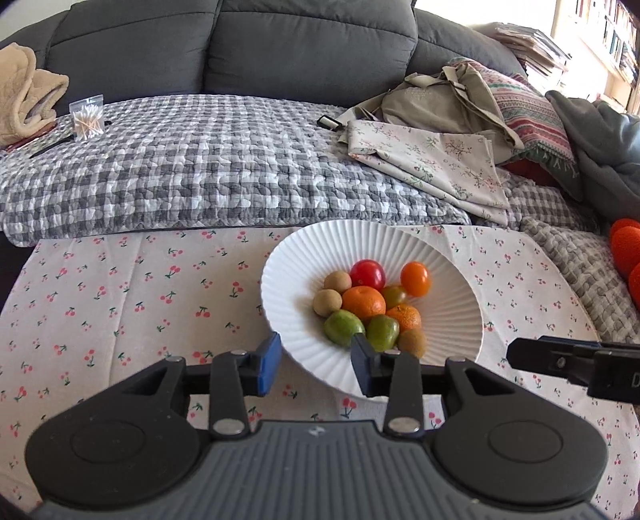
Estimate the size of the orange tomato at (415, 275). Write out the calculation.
Actual size ≈ 3.6 cm
Endpoints: (415, 261), (415, 297)
Size in the image = 297 − 261 = 36 px
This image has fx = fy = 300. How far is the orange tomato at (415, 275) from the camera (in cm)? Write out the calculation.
Depth = focal length × actual size / size in the image = 300 × 3.6 / 36 = 30.0 cm
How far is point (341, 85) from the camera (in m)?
0.686
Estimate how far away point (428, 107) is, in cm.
60.3
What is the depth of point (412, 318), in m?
0.253
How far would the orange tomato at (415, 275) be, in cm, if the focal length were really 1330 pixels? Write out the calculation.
Depth = focal length × actual size / size in the image = 1330 × 3.6 / 36 = 133.0 cm
